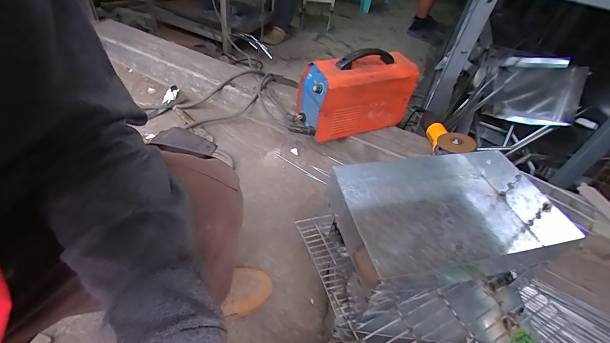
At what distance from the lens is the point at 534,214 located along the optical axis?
0.57 meters

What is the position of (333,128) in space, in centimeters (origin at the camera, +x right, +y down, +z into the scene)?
(8.3, -12.9, 92.9)

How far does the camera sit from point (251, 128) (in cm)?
113.2

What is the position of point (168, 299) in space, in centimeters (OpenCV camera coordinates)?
(-8.2, 7.6, 18.7)

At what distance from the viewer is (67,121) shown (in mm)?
213

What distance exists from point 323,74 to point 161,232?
697mm

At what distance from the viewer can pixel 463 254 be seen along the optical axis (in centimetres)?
52.4

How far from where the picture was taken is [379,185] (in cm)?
60.5

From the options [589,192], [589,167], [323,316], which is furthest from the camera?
[589,167]

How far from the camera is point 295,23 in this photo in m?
2.50

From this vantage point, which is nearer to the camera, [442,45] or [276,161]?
[276,161]

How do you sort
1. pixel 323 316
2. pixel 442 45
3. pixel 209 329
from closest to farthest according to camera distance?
pixel 209 329 → pixel 323 316 → pixel 442 45

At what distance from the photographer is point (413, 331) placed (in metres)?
0.53

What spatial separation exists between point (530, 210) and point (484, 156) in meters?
0.13

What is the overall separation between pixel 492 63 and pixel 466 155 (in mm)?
1116

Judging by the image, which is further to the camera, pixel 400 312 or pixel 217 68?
pixel 217 68

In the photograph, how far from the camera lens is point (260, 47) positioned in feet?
6.16

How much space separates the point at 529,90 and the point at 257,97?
4.893 feet

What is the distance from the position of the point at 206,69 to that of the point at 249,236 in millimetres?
679

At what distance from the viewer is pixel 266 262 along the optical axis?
77.2cm

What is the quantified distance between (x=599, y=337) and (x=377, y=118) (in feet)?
2.52

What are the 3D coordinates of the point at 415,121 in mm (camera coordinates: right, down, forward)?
(612, -276, 1735)

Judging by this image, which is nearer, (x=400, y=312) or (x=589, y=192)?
(x=400, y=312)
